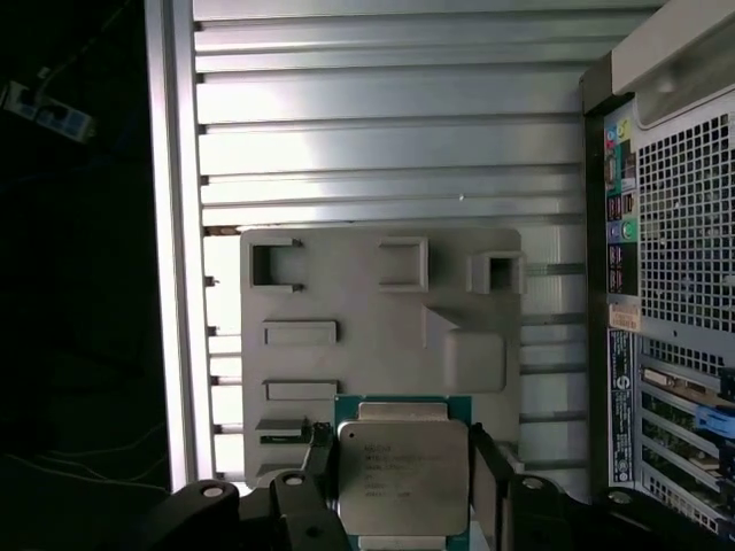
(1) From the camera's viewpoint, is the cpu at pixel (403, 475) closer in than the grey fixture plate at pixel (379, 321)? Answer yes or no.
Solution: yes
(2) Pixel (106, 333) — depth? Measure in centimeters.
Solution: 118.2 centimeters
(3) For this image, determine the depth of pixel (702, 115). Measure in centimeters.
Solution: 23.9 centimeters
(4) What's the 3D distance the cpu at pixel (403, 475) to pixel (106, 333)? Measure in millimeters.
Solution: 1245 millimeters
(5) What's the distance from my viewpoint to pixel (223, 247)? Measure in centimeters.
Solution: 35.7 centimeters
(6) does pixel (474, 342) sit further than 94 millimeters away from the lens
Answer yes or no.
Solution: yes
